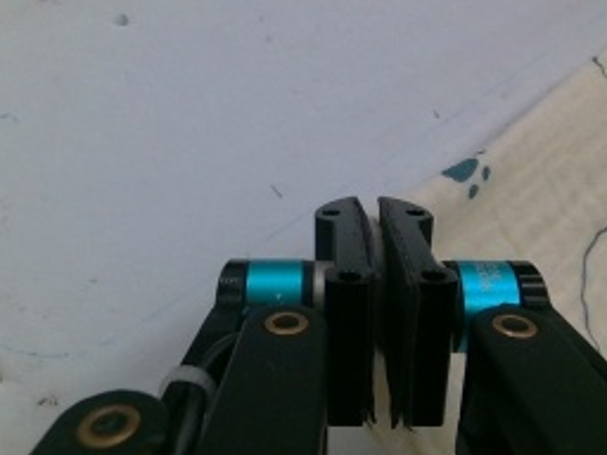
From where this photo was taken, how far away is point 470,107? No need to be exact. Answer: The camera is separated from point 470,107 by 7 in.
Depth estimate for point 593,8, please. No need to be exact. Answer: Judging by eye, point 593,8 is 9 in from the camera.
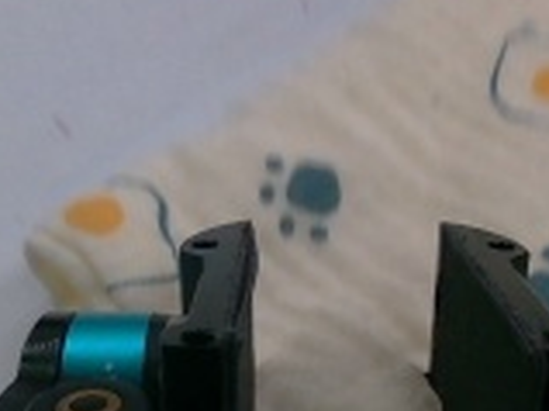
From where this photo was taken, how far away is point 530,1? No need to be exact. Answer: The camera is separated from point 530,1 by 6 in.
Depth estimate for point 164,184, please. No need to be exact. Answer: Judging by eye, point 164,184 is 5 in from the camera.
